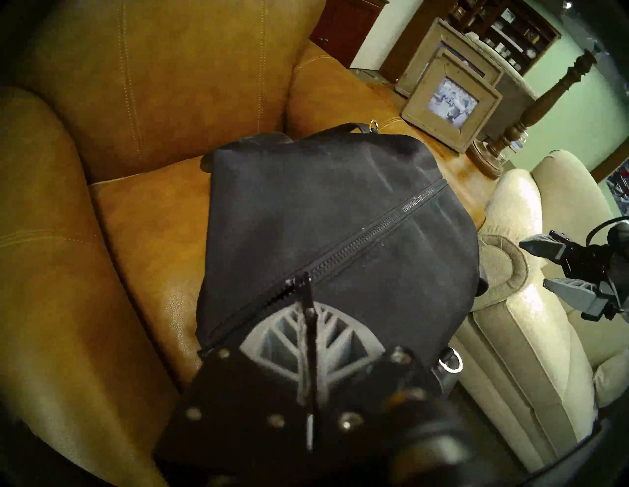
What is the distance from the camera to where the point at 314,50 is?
0.62m

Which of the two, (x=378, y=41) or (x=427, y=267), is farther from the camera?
(x=378, y=41)

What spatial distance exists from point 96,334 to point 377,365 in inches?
10.35

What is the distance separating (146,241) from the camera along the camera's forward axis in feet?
1.16

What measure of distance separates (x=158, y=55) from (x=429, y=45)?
0.94 meters

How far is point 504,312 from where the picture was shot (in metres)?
0.71

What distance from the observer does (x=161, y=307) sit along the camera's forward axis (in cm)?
32.2

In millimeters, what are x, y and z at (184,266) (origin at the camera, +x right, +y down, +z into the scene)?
(-199, 38, 357)

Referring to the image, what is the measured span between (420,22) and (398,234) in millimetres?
3455

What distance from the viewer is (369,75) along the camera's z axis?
2.68 m

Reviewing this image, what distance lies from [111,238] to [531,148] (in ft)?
15.90

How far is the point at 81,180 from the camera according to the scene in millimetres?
300

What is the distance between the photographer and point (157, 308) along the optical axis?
0.32 metres

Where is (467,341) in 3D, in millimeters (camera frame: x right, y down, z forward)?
(611, 391, 869)

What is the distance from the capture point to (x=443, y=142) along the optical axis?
80.7 centimetres

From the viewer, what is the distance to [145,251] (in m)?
0.35

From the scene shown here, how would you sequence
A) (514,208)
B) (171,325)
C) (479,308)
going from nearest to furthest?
(171,325) < (514,208) < (479,308)

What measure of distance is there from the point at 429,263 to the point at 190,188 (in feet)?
1.37

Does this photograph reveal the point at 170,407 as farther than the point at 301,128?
No

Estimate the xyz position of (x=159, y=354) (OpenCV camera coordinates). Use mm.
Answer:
(-209, 153, 296)

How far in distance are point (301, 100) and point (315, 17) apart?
234 mm

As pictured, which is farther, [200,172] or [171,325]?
[200,172]

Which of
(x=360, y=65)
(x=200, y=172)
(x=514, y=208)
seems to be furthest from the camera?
(x=360, y=65)
